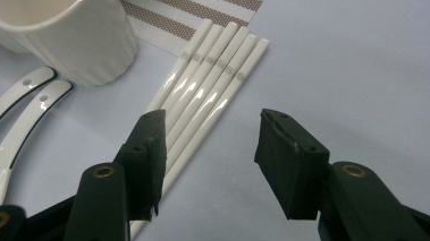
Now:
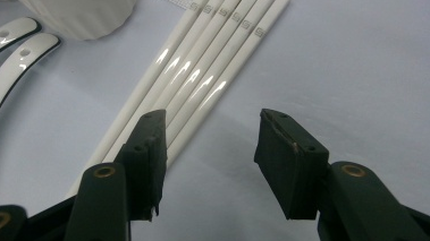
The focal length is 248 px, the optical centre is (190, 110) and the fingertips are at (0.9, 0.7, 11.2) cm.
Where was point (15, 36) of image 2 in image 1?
[36, 83]
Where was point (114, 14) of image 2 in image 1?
[116, 64]
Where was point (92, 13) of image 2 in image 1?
[97, 64]
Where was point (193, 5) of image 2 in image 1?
[184, 54]
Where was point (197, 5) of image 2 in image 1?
[188, 54]
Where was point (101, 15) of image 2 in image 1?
[105, 65]
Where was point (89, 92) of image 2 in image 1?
[96, 130]
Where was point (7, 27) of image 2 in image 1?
[29, 76]
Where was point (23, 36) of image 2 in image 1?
[42, 83]
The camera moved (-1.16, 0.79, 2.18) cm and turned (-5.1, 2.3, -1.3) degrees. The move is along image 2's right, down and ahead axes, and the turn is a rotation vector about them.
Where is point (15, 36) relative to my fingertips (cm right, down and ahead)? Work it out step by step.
Match in image 1: (36, 83)
Lens distortion: small
With the camera's turn undone = (36, 83) rotated by (5.1, -2.3, 1.3) degrees = (20, 56)
Disparity in y = 56 - 36 = 20 px
Pixels from centre = 56 - 110 = -54 px
Depth = (focal length × move down - pixels from centre × move ahead) / disparity = (248 × 0.79 - (-54) × 2.18) / 20 = (195.92 - (-117.72)) / 20 = 313.64 / 20 = 15.7 cm
Right of the camera ≈ -11.2 cm
Down from the camera ≈ -4.8 cm
From the fingertips = (right, down, depth) - fingertips = (-11.2, -4.8, 15.7) - (0.9, 0.7, 11.2) = (-12.1, -5.5, 4.5) cm
Between the fingers? no
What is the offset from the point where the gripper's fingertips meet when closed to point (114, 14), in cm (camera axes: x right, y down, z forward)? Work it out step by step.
Match in image 1: (116, 64)
Lens distortion: small
With the camera's turn undone = (116, 64) rotated by (5.1, -2.3, 1.3) degrees = (105, 38)
Disparity in y = 38 - 14 = 24 px
Pixels from centre = 38 - 110 = -72 px
Depth = (focal length × move down - pixels from centre × move ahead) / disparity = (248 × 0.79 - (-72) × 2.18) / 24 = (195.92 - (-156.96)) / 24 = 352.88 / 24 = 14.7 cm
Right of the camera = (x - centre x) × depth / focal length = (114 - 190) × 14.7 / 248 = -4.5 cm
Down from the camera = (y - centre y) × depth / focal length = (14 - 110) × 14.7 / 248 = -5.7 cm
From the fingertips = (right, down, depth) - fingertips = (-4.5, -5.7, 14.7) - (0.9, 0.7, 11.2) = (-5.4, -6.4, 3.5) cm
Between the fingers? no
